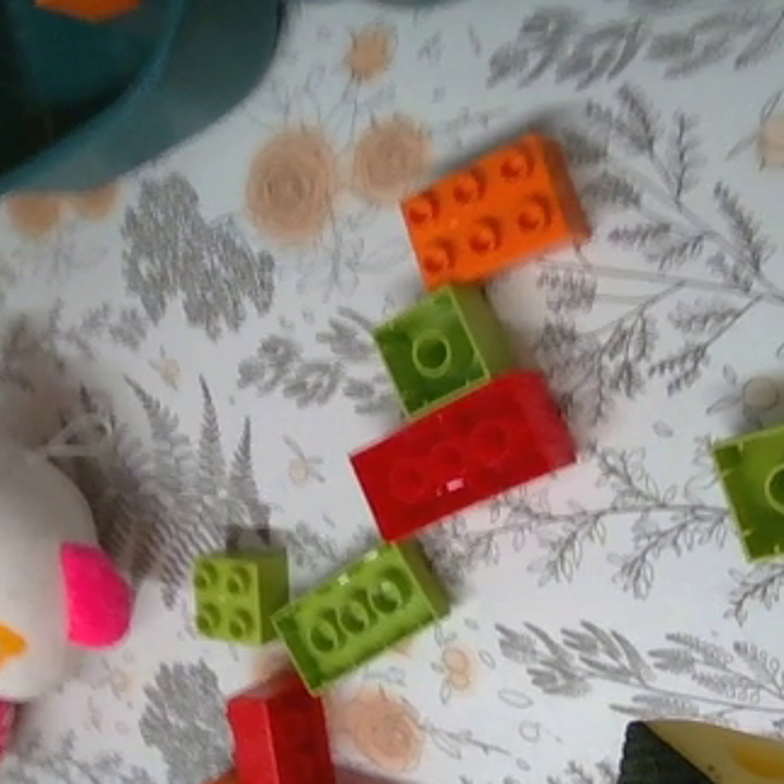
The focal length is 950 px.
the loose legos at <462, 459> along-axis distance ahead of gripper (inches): 7.3
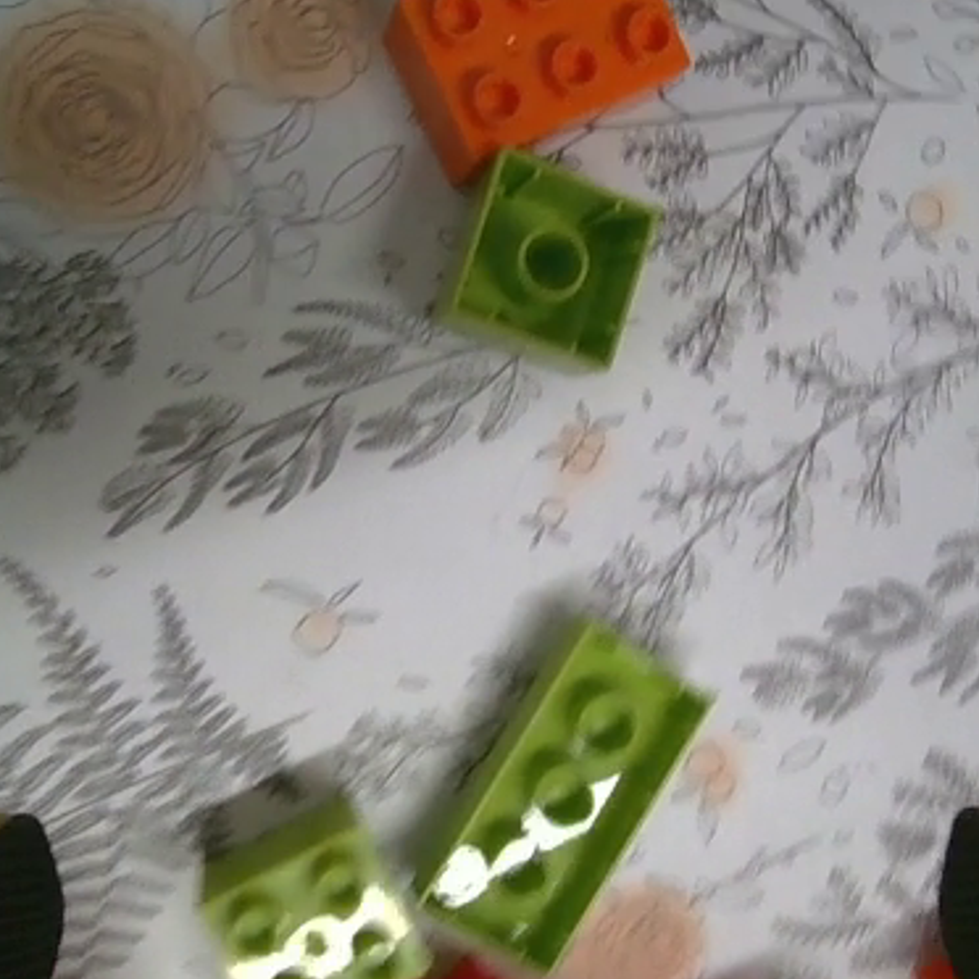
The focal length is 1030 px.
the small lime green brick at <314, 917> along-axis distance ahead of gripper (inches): 2.4
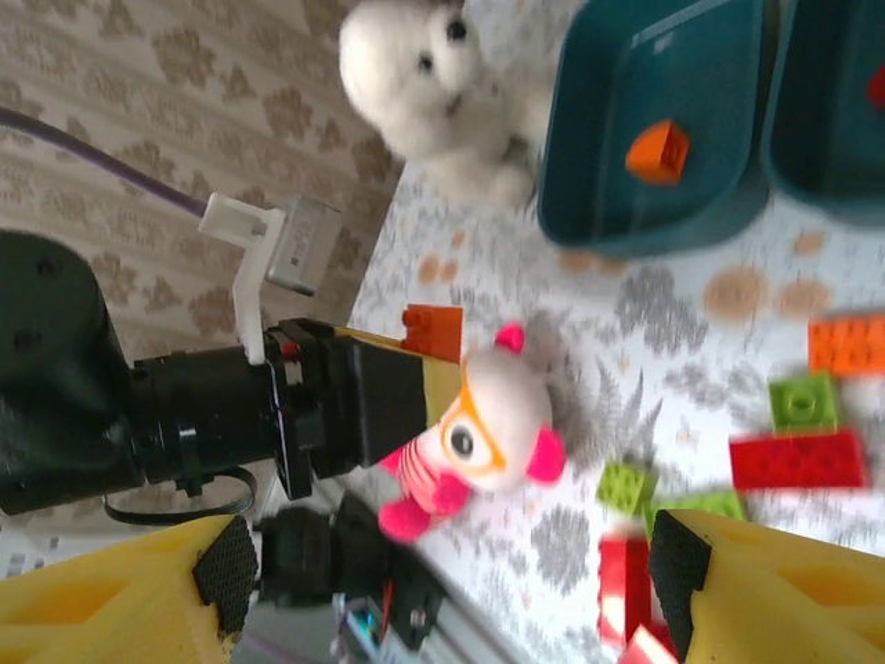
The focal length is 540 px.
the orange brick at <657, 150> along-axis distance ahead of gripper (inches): 13.9
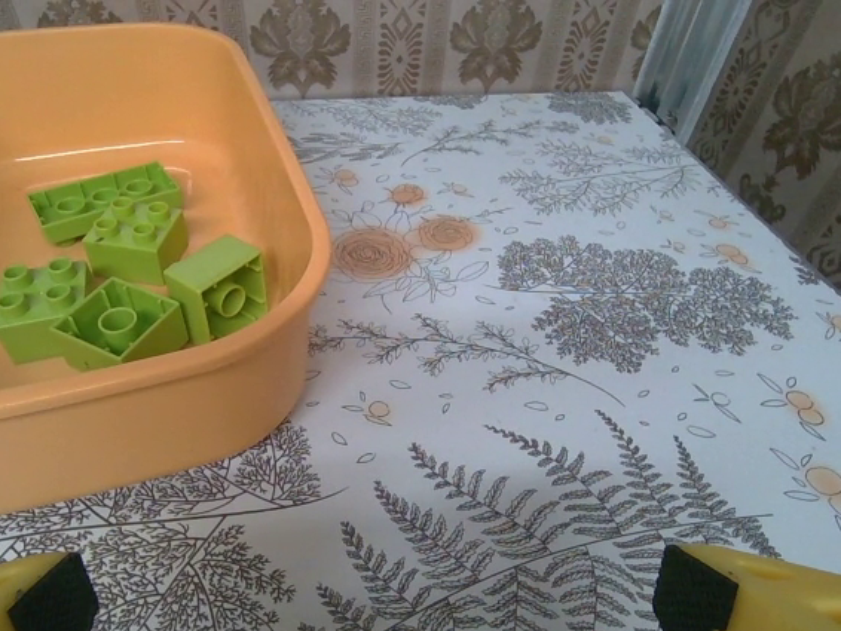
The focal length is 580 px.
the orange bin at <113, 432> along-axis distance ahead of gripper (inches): 2.3
